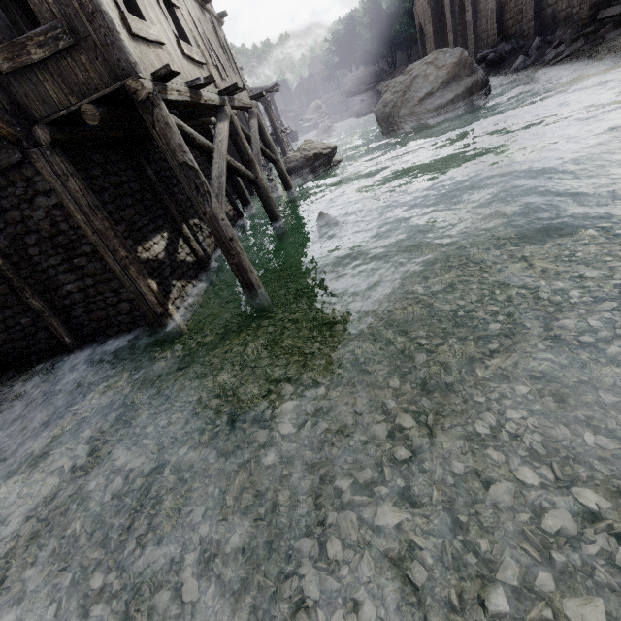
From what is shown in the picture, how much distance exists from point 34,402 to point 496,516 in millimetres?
8640

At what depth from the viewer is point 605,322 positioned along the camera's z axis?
3945 mm

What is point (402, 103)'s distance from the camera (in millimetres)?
20766

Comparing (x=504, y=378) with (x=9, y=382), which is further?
(x=9, y=382)

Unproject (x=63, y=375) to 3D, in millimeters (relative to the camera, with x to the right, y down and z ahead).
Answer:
(-5906, 1543, 7426)

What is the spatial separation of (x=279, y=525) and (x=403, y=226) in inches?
304

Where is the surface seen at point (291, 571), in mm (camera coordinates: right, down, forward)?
(-174, 2399, 2859)

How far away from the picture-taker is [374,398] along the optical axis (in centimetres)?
420

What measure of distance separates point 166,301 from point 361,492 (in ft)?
20.0

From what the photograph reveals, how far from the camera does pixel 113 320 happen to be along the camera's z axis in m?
7.46

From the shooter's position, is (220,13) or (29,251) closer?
(29,251)

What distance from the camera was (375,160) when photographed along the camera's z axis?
16.9 m

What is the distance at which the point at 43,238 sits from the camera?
6.40 meters

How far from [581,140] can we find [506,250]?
625 cm

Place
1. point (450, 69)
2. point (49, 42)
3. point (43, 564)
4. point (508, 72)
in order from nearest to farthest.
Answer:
point (43, 564)
point (49, 42)
point (450, 69)
point (508, 72)

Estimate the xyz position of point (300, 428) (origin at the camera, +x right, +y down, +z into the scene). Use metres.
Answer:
(-0.14, 1.57, 4.14)

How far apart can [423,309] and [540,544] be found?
11.2 ft

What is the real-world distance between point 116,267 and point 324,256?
5.08 metres

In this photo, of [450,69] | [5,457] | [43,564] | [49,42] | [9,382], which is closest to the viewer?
[43,564]

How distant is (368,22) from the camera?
166 feet

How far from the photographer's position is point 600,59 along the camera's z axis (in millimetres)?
13438

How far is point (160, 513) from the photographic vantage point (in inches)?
148

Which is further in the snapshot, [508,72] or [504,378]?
[508,72]
